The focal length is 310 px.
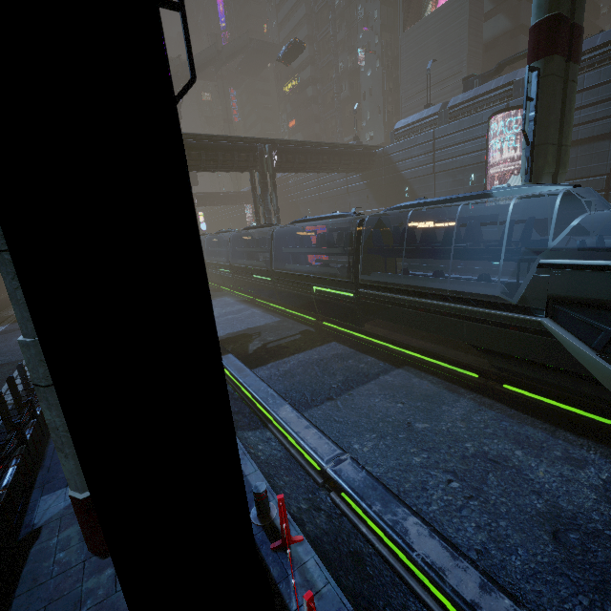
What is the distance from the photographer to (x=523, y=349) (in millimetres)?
8227

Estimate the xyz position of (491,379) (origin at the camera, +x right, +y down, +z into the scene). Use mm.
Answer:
(6225, 2481, 10242)

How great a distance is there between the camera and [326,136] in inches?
2181

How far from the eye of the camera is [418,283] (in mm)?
10367

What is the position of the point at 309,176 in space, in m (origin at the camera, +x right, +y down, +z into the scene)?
(0.61, -18.43, 43.53)

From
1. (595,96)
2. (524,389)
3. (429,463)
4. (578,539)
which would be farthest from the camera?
(595,96)

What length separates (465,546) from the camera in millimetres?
5457

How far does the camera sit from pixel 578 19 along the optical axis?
32.7 ft

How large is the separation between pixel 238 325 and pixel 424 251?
13.4 m

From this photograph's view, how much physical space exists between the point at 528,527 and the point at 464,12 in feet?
152

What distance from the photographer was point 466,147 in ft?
81.7

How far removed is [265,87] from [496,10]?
55624 mm

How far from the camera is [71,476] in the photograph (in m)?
4.42

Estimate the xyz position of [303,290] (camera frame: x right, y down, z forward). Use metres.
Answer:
(-0.14, -0.84, 17.36)

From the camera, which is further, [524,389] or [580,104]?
[580,104]

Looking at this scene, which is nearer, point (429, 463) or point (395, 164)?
point (429, 463)

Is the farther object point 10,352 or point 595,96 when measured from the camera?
point 595,96

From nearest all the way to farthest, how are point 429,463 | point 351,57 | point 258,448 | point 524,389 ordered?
point 429,463
point 258,448
point 524,389
point 351,57

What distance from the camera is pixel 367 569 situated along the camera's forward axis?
5.08m

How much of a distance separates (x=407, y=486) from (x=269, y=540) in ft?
11.4

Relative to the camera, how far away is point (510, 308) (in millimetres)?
8203

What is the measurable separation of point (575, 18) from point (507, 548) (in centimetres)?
1516

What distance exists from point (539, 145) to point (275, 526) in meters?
13.4
